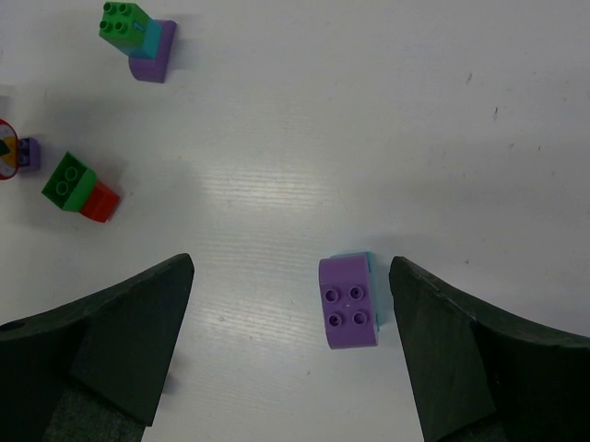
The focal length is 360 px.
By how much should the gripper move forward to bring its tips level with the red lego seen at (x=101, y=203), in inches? 6.1
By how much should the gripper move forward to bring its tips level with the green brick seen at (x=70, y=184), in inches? 6.2
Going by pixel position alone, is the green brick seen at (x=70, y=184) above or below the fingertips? above
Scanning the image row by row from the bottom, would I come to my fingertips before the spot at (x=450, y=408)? no
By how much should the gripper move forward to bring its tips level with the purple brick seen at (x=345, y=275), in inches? 1.7
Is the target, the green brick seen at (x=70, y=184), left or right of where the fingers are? left
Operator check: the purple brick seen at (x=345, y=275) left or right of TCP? right
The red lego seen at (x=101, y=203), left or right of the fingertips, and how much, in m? 0.192 to the left
